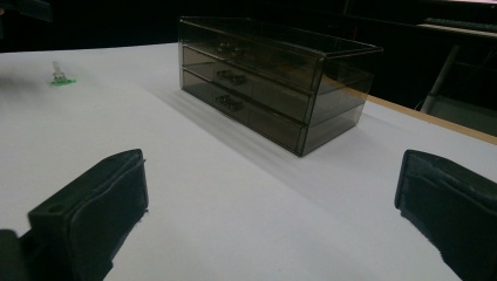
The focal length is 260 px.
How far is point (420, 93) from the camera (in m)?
1.513
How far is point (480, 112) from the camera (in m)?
1.239
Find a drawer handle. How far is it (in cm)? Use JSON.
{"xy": [233, 105], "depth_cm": 31.5}
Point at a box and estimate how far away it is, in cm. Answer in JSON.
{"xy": [281, 76], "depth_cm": 25.2}
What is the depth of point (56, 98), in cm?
32.9
